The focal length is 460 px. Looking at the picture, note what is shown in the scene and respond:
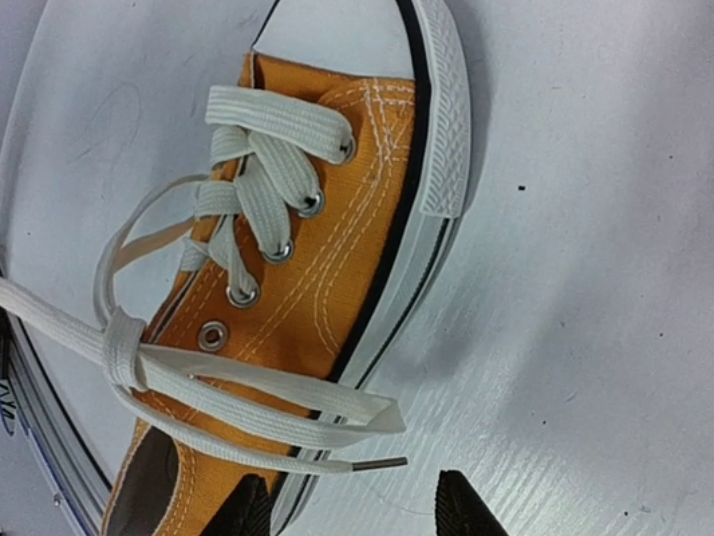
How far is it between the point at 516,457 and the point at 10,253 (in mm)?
562

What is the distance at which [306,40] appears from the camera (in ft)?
0.413

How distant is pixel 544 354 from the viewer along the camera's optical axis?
0.130 m

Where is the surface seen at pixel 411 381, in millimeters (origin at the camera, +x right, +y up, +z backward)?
(19, -39, -154)

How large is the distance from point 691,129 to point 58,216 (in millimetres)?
424

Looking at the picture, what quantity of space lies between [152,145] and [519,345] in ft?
0.748

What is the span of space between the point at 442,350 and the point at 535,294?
3.6cm

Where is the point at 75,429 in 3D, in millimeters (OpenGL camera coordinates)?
(-233, -136, -320)

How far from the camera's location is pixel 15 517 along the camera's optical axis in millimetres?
476

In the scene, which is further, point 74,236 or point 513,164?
point 74,236

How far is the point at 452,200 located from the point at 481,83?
45 mm

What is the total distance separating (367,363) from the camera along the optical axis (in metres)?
0.149

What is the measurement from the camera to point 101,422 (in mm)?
288

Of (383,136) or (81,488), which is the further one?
(81,488)

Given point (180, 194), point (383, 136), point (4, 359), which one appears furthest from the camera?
point (4, 359)

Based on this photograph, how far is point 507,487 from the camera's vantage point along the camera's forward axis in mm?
134

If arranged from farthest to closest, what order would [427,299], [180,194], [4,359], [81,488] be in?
[4,359]
[81,488]
[180,194]
[427,299]

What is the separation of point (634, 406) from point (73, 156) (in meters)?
0.404

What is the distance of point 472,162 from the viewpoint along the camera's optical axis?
14.4cm

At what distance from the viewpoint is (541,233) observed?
0.131 meters

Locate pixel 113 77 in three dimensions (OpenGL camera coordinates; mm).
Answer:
(-182, 142, -291)

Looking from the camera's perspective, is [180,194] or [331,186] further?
[180,194]

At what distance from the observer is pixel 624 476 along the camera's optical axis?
11.3 centimetres
